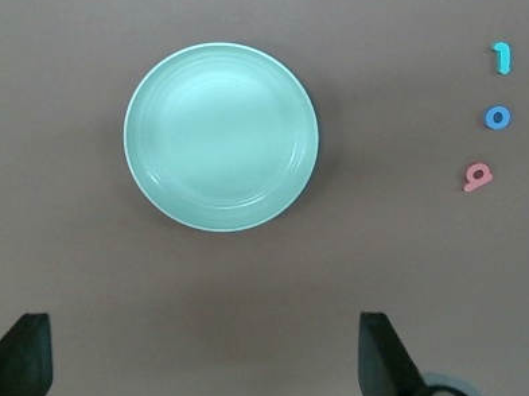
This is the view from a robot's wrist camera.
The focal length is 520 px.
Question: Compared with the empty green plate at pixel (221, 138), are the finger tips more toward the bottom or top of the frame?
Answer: Bottom.

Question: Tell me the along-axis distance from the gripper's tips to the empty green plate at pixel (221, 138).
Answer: 39.0 cm.

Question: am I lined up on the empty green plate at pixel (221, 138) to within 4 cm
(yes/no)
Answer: Yes.

